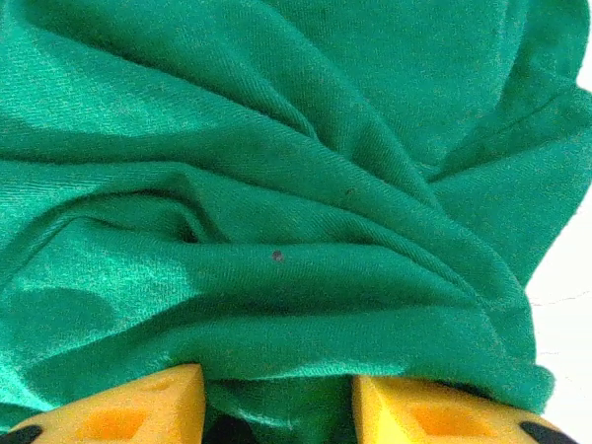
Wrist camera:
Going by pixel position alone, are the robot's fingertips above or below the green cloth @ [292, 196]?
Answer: Below.
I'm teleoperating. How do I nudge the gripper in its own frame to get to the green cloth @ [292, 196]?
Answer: Right 3 millimetres; up 43 millimetres; forward 13 millimetres.
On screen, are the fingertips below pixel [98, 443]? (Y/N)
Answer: N.
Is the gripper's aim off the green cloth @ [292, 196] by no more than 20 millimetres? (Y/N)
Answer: N.
